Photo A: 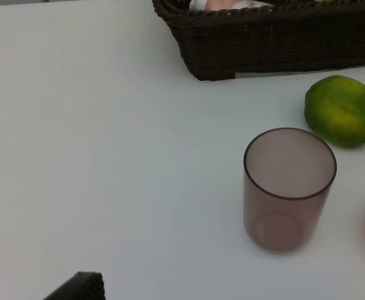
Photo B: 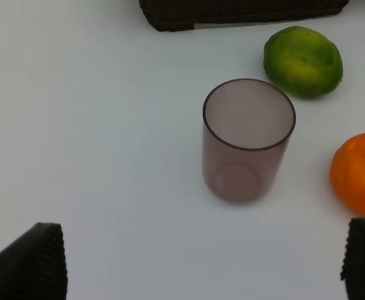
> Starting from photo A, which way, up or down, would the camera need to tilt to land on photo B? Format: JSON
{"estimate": "down"}
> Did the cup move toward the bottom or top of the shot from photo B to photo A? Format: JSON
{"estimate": "bottom"}
